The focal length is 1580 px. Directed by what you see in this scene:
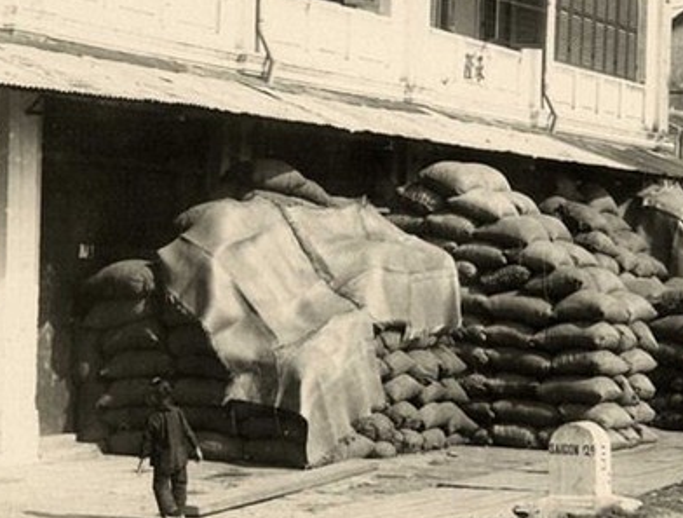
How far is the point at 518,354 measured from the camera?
14.8 meters

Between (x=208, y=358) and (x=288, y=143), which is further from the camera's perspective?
(x=288, y=143)

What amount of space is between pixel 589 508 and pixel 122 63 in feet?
19.2

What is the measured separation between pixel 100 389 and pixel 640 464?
4.69m

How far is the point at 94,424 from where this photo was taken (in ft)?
44.0

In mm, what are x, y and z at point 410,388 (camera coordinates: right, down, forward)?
(596, 1114, 13712)

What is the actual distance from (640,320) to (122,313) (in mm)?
5369

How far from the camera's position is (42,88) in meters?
11.0

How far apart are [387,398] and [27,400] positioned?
2976 millimetres

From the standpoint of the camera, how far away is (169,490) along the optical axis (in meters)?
10.1

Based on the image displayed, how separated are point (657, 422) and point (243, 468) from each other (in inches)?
246

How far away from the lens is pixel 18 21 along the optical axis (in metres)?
12.9

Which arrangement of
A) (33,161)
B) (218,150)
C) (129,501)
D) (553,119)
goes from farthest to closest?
(553,119)
(218,150)
(33,161)
(129,501)

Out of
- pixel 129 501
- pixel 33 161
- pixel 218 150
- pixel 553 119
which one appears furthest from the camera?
pixel 553 119

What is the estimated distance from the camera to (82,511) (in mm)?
10577

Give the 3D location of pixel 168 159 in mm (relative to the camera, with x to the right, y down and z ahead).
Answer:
(-1601, -921, 14810)

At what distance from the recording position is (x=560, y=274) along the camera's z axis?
1481 centimetres

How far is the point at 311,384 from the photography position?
12.3 m

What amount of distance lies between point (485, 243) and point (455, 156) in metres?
3.03

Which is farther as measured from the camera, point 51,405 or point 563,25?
point 563,25

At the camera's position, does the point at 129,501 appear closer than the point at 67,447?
Yes

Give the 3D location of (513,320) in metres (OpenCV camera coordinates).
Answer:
(1.62, 0.58, 14.91)

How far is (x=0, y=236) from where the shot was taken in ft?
41.7
